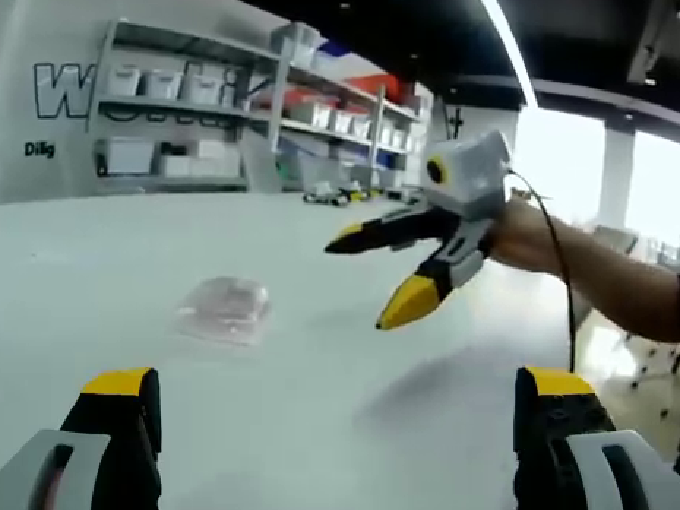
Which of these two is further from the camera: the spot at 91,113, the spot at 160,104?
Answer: The spot at 160,104.
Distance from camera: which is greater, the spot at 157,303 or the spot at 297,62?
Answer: The spot at 297,62.
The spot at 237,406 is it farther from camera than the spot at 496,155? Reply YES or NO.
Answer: NO.
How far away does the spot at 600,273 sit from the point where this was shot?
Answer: 22.9 centimeters.
